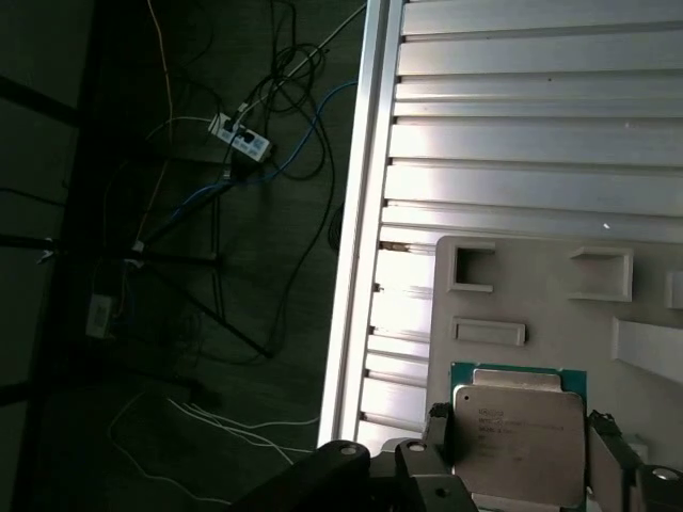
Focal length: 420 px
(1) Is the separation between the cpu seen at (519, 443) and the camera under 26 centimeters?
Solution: yes
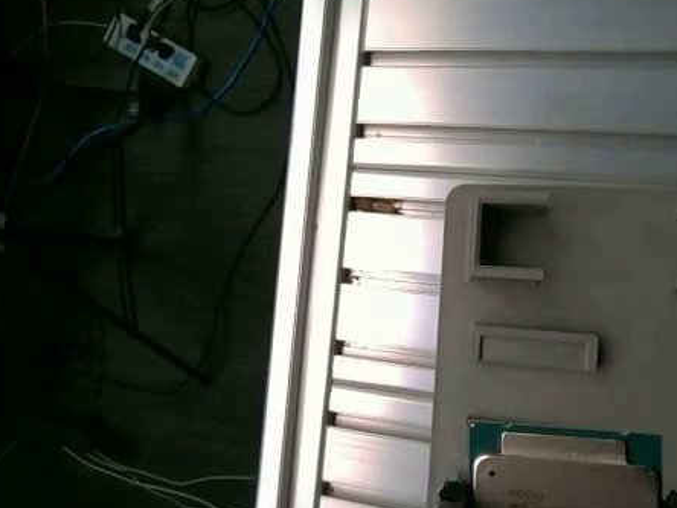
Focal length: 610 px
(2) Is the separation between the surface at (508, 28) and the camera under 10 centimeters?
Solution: no
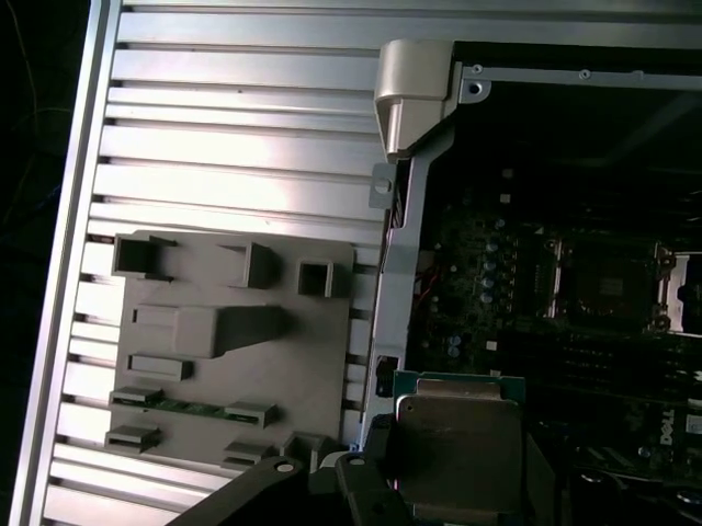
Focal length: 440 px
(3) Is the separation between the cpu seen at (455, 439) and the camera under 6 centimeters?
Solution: no
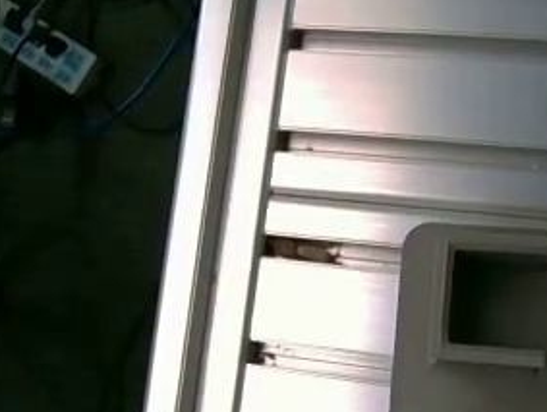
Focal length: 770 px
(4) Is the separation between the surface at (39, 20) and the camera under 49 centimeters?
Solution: no
